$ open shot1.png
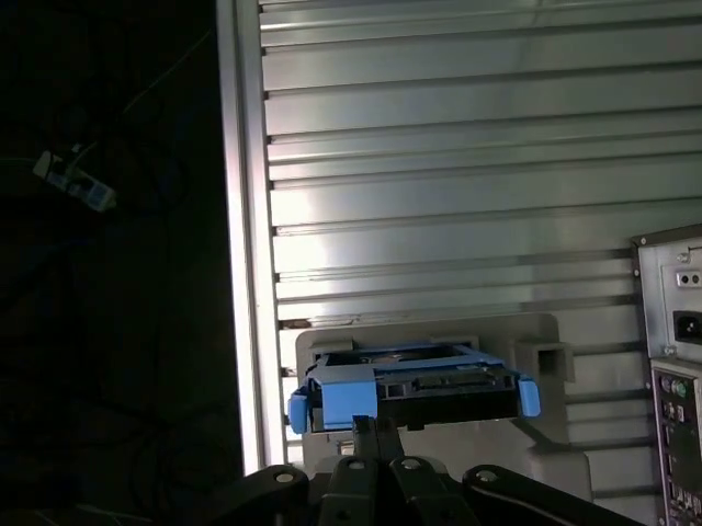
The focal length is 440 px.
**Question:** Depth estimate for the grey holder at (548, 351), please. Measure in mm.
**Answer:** ~335 millimetres

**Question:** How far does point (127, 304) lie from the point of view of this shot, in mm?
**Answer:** ~1201 millimetres

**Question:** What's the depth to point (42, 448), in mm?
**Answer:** ~1187 millimetres

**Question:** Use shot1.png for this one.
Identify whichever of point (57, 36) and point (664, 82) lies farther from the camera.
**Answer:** Point (57, 36)

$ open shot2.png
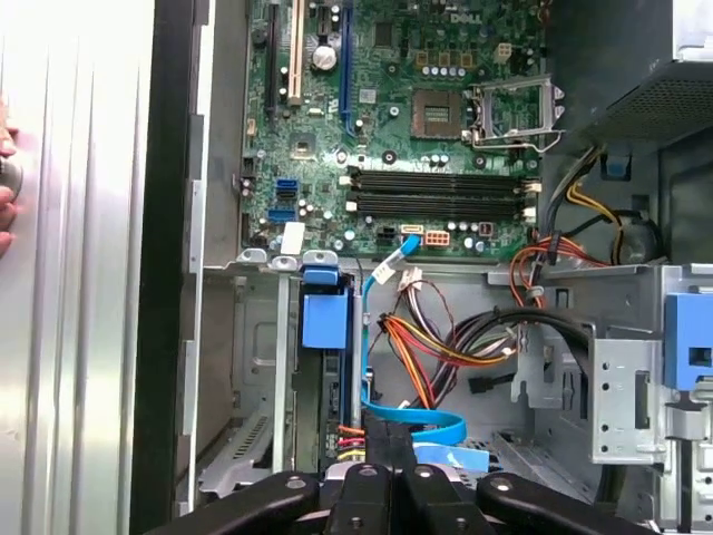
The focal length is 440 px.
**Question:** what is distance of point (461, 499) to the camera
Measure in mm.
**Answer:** ~104 millimetres

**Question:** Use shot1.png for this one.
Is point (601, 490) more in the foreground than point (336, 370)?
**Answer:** No

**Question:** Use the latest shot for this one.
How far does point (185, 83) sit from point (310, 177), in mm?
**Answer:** ~163 millimetres

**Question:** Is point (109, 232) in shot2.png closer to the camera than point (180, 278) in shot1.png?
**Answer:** Yes

